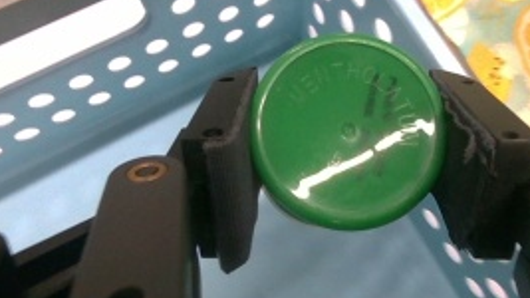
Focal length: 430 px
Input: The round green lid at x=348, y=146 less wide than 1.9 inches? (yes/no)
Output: Yes
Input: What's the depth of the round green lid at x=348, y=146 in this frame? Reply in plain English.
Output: 3.1 inches or so.
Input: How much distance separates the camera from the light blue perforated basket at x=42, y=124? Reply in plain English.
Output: Roughly 6.4 inches from the viewpoint.
